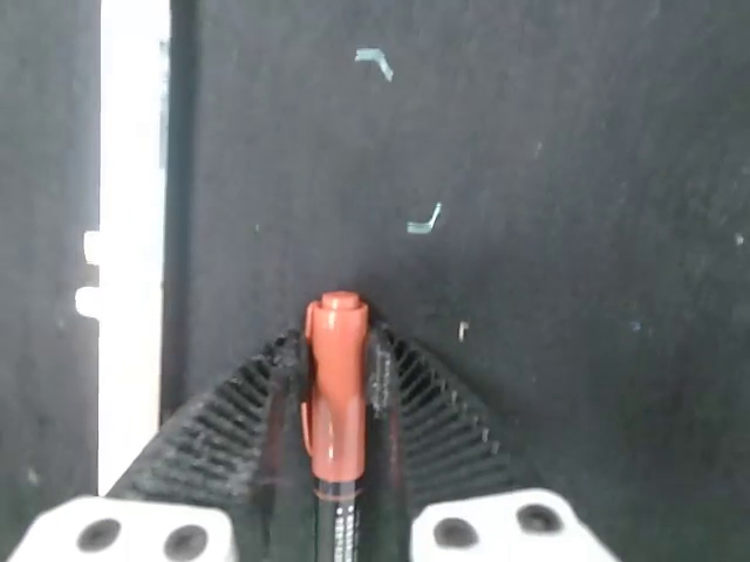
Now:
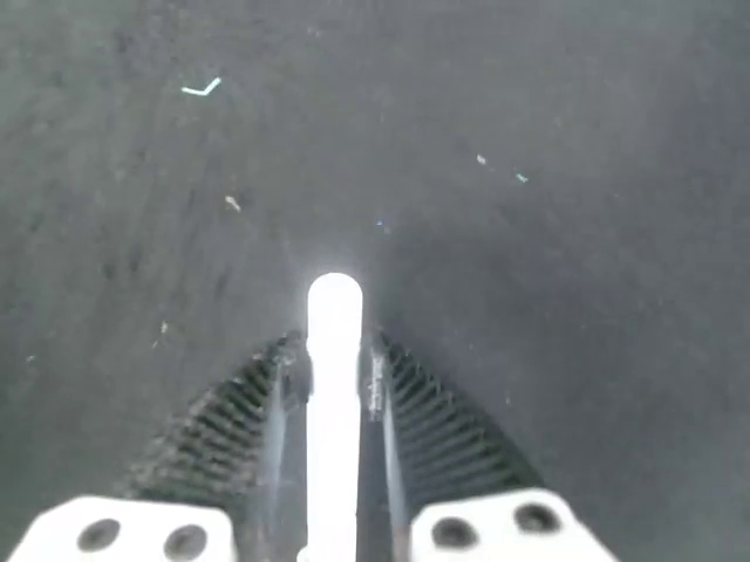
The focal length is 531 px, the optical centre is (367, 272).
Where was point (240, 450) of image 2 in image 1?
on the gripper
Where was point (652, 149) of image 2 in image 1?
out of view
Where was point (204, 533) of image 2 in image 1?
on the gripper
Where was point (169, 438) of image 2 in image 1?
on the gripper
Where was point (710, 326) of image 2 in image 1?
out of view
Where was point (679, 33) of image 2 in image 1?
out of view
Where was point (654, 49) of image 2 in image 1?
out of view
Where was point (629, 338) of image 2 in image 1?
out of view
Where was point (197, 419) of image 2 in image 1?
on the gripper
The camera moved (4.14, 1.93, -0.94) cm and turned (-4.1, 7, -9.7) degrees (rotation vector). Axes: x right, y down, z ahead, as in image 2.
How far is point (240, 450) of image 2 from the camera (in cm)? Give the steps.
Match in image 1: it moves with the camera, so can't triangulate
Depth: about 9.2 cm
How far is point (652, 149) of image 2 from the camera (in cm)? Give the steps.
Match in image 1: out of view, so can't triangulate
Depth: about 13.6 cm
